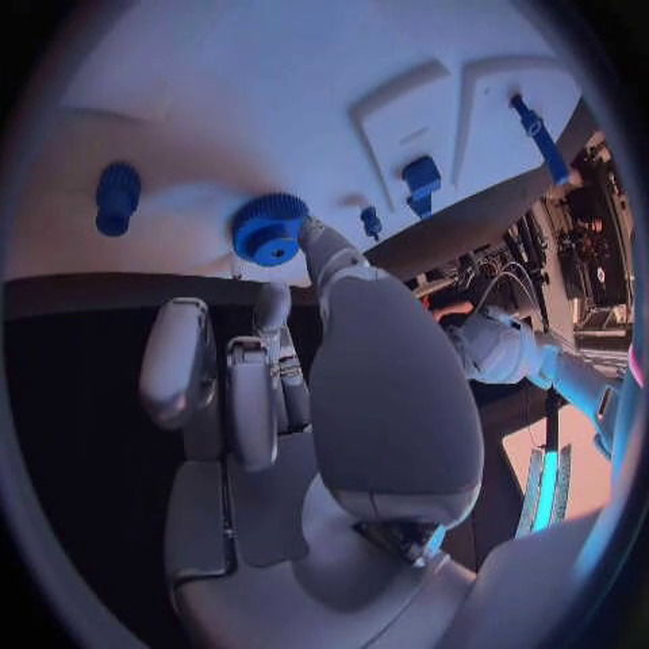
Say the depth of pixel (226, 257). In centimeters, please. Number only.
14.2
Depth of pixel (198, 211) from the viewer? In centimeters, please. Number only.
8.7
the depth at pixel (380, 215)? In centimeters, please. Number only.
16.4
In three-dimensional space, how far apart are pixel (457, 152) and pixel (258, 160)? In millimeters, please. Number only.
140
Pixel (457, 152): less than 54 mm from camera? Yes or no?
no
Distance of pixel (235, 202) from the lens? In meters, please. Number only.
0.095
